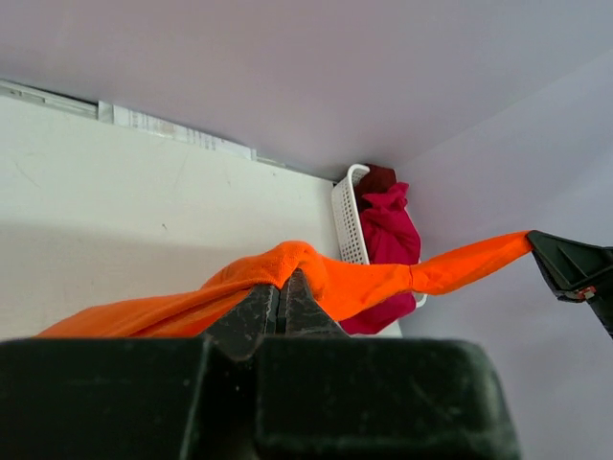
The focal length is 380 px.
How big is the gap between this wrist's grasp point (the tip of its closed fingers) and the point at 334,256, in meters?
0.728

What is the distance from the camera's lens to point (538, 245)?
1.525 feet

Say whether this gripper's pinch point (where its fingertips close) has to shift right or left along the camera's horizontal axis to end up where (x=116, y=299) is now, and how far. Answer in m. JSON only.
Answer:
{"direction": "left", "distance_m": 0.241}

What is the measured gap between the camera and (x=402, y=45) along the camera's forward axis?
62.1 cm

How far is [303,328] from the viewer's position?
86 mm

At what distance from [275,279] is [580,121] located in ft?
2.931

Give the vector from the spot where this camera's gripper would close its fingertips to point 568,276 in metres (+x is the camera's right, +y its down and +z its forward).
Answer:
(0.332, 0.035, 0.301)

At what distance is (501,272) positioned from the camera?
2.764 ft

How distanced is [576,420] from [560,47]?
2.356 feet

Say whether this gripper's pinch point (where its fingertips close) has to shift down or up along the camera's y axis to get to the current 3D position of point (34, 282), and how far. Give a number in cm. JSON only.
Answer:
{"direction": "down", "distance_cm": 4.1}

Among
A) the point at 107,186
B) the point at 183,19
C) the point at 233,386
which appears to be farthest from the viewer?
the point at 107,186

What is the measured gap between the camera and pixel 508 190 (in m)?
0.848

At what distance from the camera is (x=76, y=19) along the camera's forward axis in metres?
0.465

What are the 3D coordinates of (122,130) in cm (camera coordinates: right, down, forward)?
(-28.7, -16.6, 60.5)

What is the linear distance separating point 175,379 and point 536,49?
87.8 centimetres

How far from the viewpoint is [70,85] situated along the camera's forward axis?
56.3cm

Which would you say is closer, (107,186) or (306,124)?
(107,186)

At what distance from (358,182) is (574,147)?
1.522 feet

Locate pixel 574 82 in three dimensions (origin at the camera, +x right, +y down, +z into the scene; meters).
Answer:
(0.568, -0.311, 0.768)

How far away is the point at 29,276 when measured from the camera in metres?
0.444

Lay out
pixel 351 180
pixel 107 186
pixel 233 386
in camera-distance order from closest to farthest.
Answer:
pixel 233 386 < pixel 107 186 < pixel 351 180

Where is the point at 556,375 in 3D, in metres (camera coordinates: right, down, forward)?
(0.522, 0.287, 0.755)

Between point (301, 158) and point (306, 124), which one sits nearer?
point (306, 124)

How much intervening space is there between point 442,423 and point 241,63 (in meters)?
0.639

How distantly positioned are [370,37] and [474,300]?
0.622m

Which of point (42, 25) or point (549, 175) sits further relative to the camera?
point (549, 175)

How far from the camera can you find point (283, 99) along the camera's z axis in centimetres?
69.5
